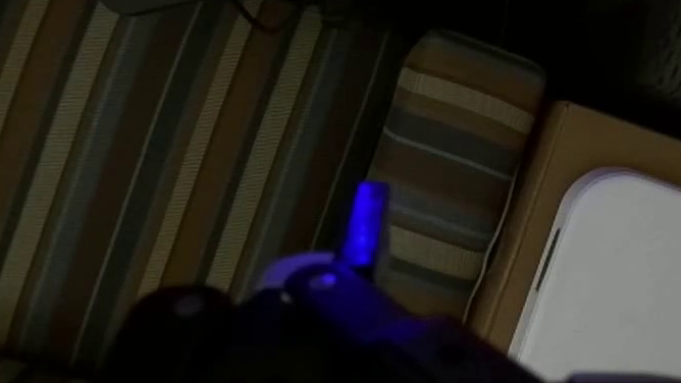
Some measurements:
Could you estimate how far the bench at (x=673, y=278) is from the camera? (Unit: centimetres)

Around 61.0 centimetres

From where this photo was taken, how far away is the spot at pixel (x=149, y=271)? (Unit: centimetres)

Around 88.0 centimetres

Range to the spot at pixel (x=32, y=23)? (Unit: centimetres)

Around 84.2 centimetres

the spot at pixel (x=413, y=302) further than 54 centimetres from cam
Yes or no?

Yes

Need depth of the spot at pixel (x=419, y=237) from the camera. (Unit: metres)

Around 0.666 metres

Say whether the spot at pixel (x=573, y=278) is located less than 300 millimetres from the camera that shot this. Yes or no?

No

